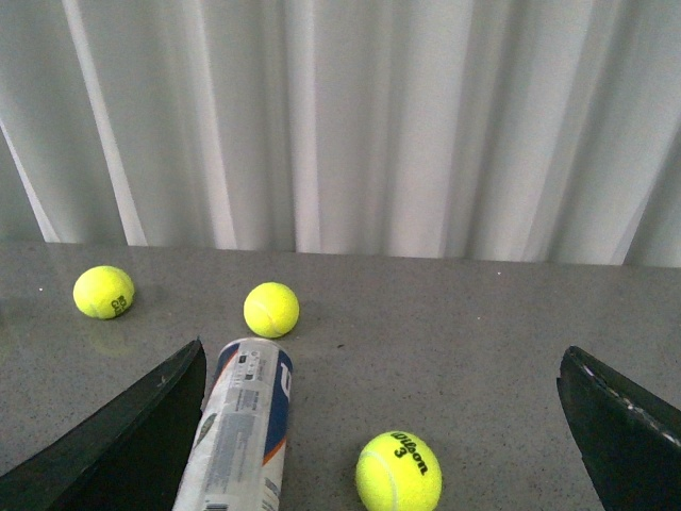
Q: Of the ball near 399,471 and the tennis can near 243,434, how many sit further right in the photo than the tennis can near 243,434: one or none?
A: one
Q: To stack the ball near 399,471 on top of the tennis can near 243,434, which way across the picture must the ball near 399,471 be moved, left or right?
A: left
